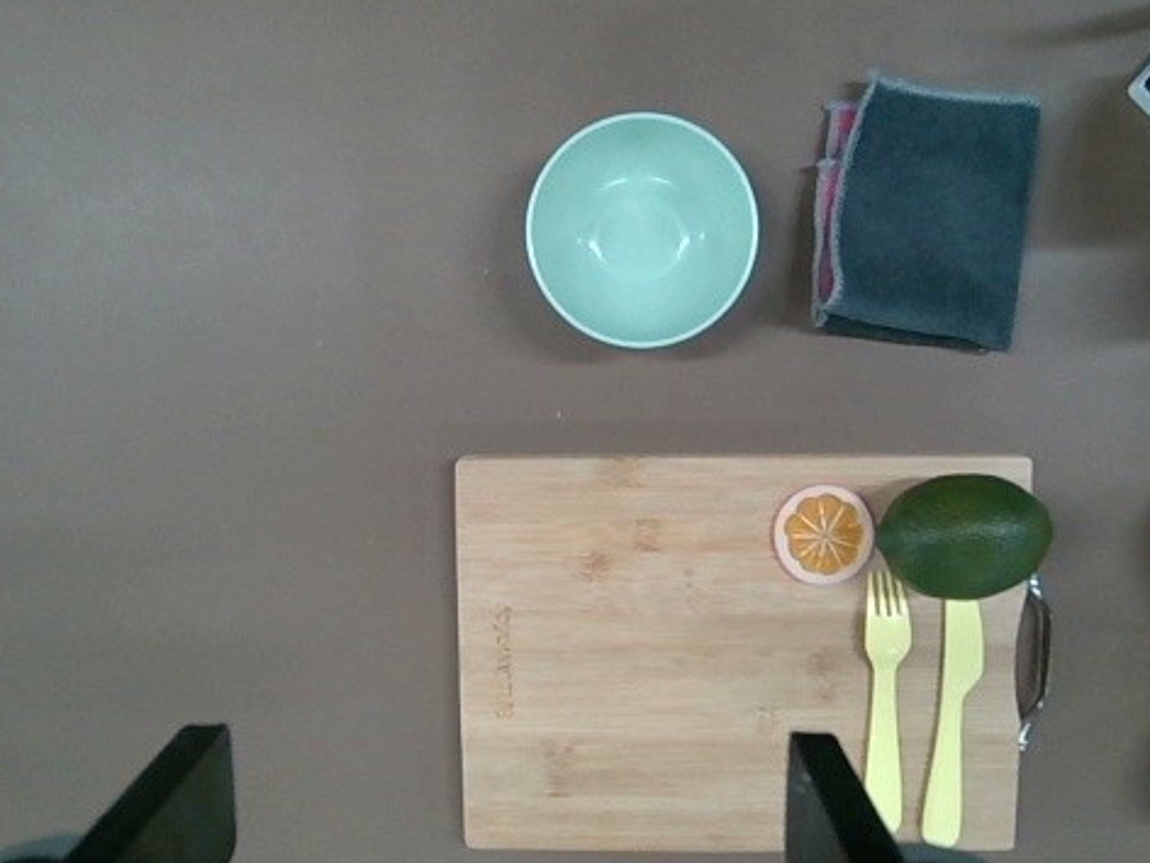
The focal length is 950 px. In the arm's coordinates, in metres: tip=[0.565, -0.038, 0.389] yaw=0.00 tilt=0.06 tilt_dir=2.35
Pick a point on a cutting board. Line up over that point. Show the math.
Cutting board: pixel (624, 652)
Going straight down, the gripper lands at: (583, 466)
Error right in the image ≈ 0.023 m
Error up in the image ≈ -0.109 m
Image right, in the arm's axes = (cos(yaw), sin(yaw)) = (cos(0.00), sin(0.00)) = (1.000, 0.000)
Image up, in the arm's axes = (-sin(yaw), cos(yaw)) = (0.000, 1.000)
Move = error right × image right + error up × image up = 0.023 × (1.000, 0.000) + (-0.109) × (0.000, 1.000) = (0.023, -0.109) m
Target = tip + move = (0.565, -0.038) + (0.023, -0.109) = (0.588, -0.147) m
Length of the move = √(0.023² + (-0.109)²) = 0.111 m
Lined up before moving (within 0.02 m)? 0.111 ≥ 0.02, so no
